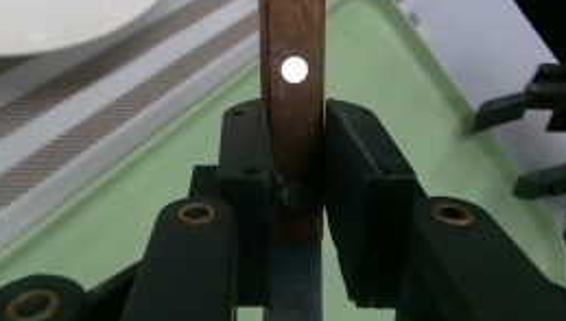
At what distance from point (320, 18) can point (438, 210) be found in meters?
0.043

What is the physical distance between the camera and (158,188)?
0.687 ft

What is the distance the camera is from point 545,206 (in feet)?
1.261

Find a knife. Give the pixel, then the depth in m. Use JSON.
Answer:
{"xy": [291, 38], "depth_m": 0.093}

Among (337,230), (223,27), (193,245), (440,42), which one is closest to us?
(193,245)

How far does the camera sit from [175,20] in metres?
0.246

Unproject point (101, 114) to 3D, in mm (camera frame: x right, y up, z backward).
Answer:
(-82, 21, -207)

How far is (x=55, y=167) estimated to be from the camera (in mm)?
189

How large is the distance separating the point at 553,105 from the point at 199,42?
258 mm

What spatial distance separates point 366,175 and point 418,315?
0.89 inches

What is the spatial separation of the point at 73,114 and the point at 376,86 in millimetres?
202

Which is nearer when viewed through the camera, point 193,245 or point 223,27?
point 193,245

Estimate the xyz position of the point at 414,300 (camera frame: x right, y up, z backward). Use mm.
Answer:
(20, -22, -77)

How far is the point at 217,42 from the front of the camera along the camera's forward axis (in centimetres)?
25.8

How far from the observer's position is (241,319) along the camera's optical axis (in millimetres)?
217

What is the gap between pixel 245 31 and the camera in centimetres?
27.3

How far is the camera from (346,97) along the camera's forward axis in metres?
0.304

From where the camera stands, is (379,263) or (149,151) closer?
(379,263)
